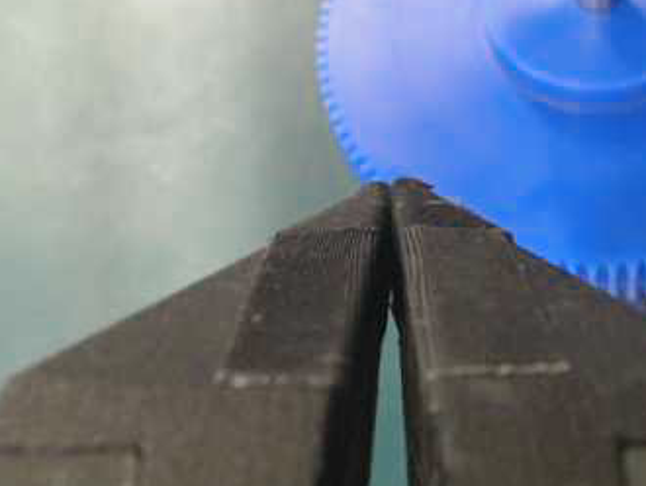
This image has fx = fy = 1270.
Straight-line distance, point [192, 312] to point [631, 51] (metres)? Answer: About 0.212 m.
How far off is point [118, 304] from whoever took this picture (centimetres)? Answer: About 36.5 cm.
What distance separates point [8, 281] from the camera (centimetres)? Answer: About 37.6 cm.
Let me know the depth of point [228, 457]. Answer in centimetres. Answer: About 8.0 cm.
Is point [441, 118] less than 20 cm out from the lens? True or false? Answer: False.
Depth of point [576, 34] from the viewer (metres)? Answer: About 0.298 m.
